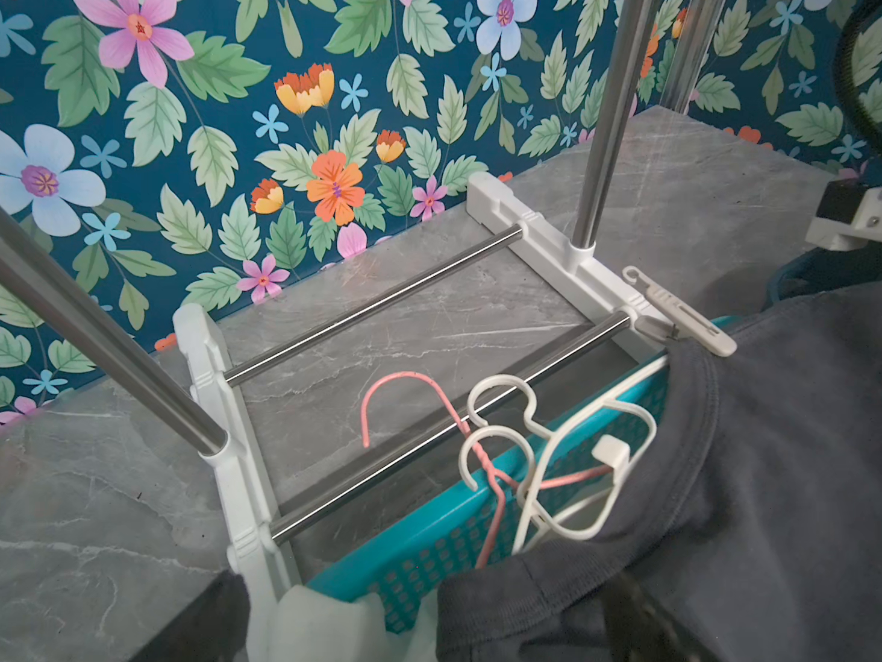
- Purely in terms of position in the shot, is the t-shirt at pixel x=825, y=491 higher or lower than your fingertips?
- higher
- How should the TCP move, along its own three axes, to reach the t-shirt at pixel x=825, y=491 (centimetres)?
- right by 17 cm, then down by 3 cm, then forward by 7 cm
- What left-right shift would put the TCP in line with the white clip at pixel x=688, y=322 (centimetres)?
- right by 16 cm
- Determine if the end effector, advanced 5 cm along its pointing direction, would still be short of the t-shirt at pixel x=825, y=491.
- yes
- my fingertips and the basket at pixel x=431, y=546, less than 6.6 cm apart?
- no
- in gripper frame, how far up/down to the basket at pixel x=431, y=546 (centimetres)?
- down by 10 cm
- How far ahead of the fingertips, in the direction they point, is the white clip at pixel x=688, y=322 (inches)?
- approx. 7 in
